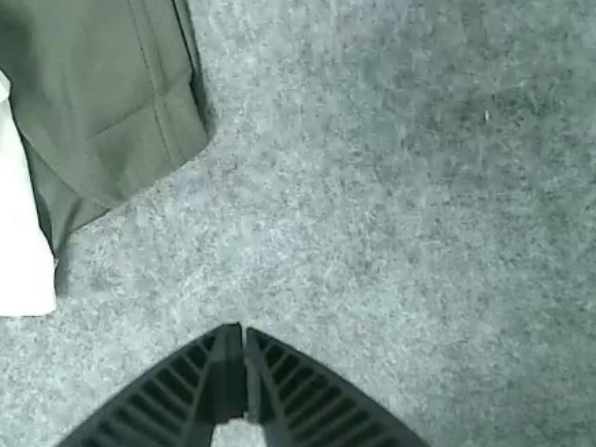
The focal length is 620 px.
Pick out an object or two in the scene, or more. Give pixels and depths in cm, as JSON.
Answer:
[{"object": "olive-green shirt", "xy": [66, 43], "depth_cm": 20.7}]

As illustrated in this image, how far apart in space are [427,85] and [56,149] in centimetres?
12.9

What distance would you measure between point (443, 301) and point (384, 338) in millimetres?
25

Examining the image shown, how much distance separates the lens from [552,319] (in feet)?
0.764

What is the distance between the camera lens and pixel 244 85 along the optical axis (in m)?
0.213

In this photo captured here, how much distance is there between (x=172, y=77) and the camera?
209 millimetres

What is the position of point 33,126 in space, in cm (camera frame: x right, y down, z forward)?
(-9.0, -3.3, 20.9)

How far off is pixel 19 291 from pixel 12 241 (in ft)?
0.063

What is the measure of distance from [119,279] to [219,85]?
7.9 centimetres

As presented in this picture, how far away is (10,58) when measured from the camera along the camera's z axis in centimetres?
20.7

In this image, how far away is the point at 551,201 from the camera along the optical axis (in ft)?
0.736

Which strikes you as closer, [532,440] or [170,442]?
[170,442]

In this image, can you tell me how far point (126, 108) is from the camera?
210 millimetres

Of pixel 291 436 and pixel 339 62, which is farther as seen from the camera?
pixel 339 62

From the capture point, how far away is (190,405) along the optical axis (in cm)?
10.6

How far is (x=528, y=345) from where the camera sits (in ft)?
0.768

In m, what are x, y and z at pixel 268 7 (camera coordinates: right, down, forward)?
(-0.010, -0.072, 0.209)
